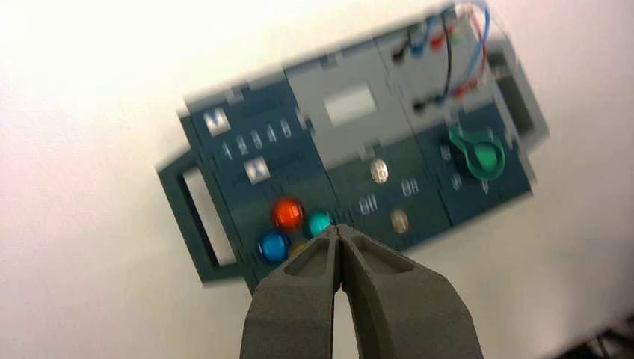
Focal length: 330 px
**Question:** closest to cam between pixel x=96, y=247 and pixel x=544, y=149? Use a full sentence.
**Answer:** Of pixel x=96, y=247 and pixel x=544, y=149, the camera is closer to pixel x=96, y=247.

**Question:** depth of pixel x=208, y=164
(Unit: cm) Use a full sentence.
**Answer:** The distance from the camera to pixel x=208, y=164 comes out to 30.3cm.

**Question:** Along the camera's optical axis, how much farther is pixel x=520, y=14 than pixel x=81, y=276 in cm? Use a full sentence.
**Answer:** The extra depth of pixel x=520, y=14 over pixel x=81, y=276 is 8.7cm.

